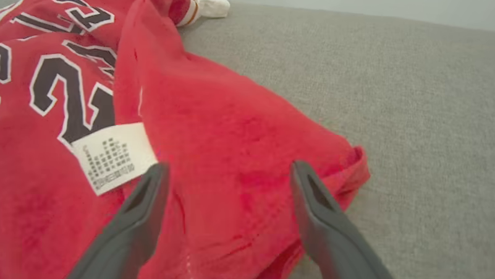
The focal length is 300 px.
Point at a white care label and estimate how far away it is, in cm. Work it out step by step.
Position in the image: (114, 153)
Edge pixels: (83, 170), (148, 138)
Apparent size = sqrt((148 - 83)^2 + (170 - 138)^2) = 72 px
Real size: about 3.0 cm
Depth = focal length * real size / apparent size = 300 * 3.0 / 72 = 12.5 cm
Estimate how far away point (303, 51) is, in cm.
25.2
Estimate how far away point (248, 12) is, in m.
0.321
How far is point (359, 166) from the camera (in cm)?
13.9
